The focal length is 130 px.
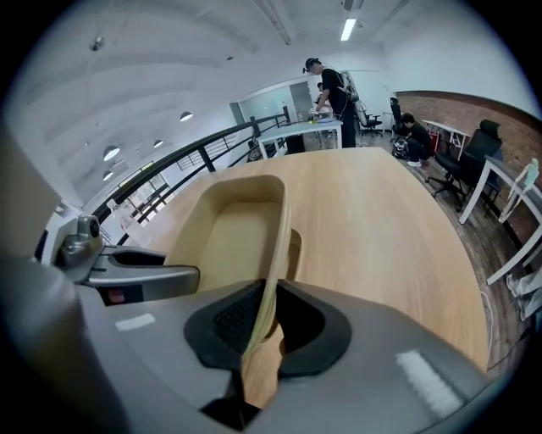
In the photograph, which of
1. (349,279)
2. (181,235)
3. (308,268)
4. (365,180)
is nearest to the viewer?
(181,235)

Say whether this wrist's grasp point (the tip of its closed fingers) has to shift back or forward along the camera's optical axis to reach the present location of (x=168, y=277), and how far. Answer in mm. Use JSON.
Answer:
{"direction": "back", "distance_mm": 24}

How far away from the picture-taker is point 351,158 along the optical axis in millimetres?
410

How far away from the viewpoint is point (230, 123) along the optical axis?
4546mm

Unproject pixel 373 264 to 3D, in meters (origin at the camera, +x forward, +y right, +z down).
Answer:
(0.152, 0.154, 0.071)

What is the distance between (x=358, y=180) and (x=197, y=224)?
389 mm

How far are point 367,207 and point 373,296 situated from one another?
0.180 meters

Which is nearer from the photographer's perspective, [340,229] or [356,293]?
[356,293]

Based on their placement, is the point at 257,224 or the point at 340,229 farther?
the point at 340,229

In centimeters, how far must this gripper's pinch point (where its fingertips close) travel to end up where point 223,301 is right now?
4.6

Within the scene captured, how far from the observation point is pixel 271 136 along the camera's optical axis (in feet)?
5.337

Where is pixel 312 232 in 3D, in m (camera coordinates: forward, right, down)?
(0.232, 0.079, 0.029)

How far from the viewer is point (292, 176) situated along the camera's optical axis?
419 mm

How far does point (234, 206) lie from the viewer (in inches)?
6.55

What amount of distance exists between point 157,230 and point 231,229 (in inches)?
20.92

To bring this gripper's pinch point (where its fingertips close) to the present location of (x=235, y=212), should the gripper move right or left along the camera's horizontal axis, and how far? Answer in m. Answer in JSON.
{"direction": "left", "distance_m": 0.038}

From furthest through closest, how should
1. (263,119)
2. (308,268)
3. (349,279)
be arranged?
(263,119) → (308,268) → (349,279)

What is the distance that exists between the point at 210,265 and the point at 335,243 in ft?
0.634

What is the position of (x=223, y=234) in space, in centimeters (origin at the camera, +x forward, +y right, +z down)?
(15.2, -5.9, 2.2)

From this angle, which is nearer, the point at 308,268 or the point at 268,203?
the point at 268,203

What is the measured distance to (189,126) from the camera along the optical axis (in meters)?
4.568

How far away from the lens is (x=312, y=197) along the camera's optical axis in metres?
0.307

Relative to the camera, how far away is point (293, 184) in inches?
15.00

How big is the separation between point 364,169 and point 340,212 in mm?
228

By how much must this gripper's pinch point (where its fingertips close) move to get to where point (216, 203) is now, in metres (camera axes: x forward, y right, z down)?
(0.055, -0.065, -0.071)

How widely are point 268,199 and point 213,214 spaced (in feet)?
0.244

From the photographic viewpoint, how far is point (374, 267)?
149mm
